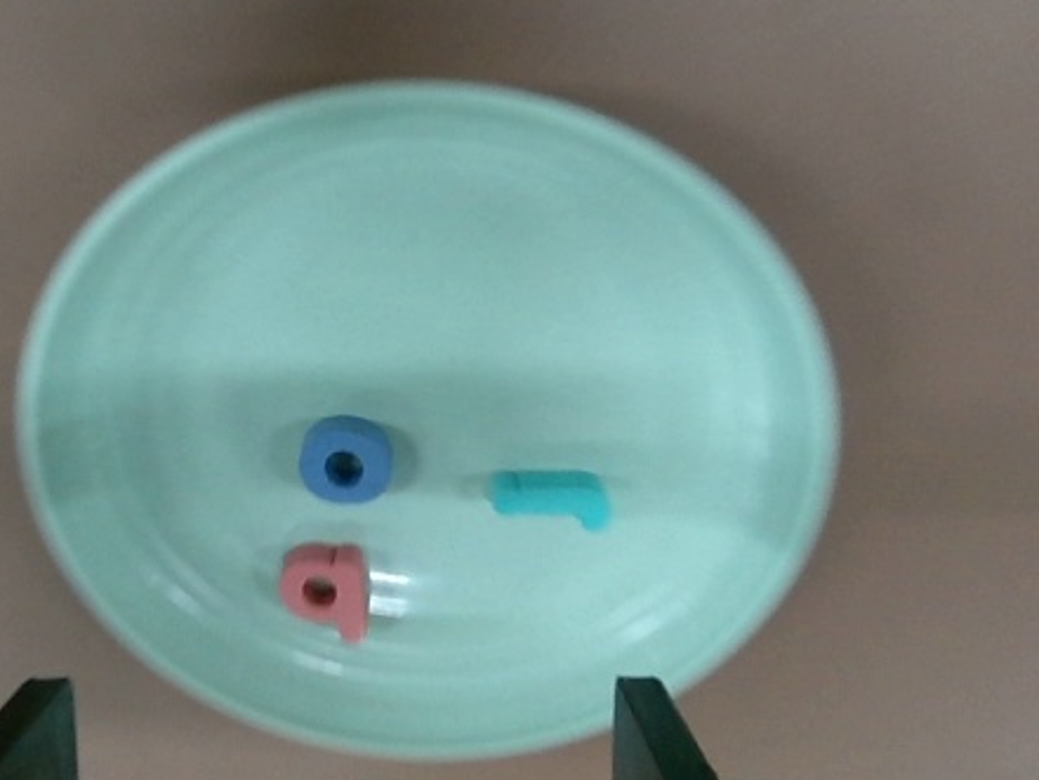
**What's the range from the camera to the green plate (centimetres)? Leave out the unit.**
22

**Looking at the picture, what's the actual width of the green plate (centimetres)? Leave out the unit.**
20

